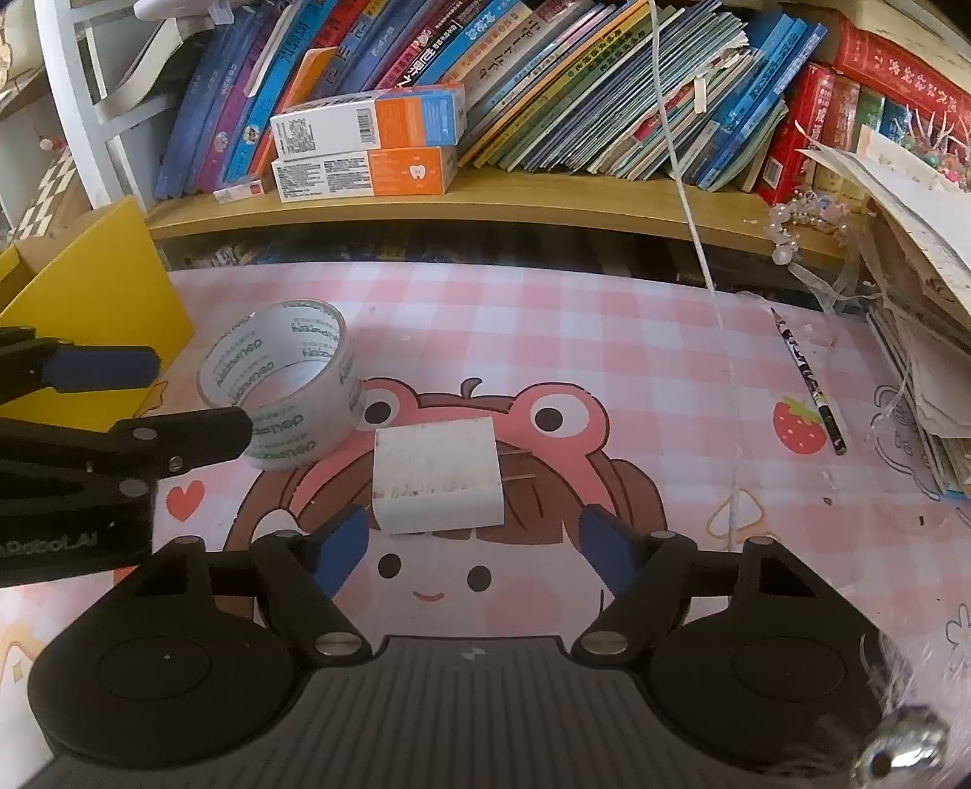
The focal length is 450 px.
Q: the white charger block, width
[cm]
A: 5.0
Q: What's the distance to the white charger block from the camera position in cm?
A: 17.3
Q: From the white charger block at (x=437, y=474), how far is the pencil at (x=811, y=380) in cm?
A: 23.2
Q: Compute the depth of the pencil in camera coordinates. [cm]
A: 22.2
